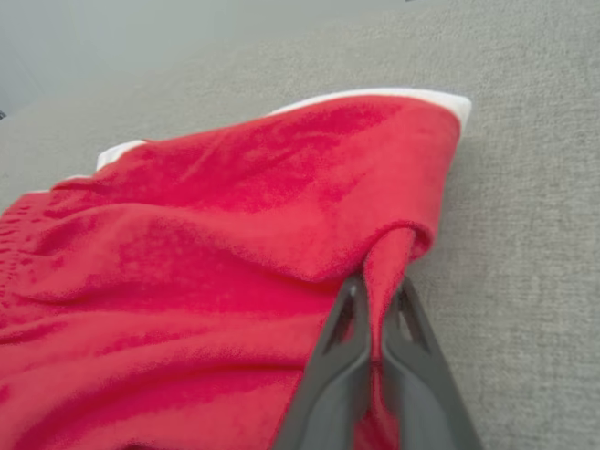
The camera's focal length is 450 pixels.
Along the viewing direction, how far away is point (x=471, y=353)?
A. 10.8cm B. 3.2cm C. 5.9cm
A
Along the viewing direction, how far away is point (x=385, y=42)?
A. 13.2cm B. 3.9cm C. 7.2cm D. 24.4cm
D
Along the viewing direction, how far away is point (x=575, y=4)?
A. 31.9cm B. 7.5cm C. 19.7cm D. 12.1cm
C
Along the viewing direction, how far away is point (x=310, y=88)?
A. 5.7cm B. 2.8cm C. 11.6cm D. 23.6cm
D
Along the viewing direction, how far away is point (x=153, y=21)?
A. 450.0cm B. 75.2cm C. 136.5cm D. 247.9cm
B
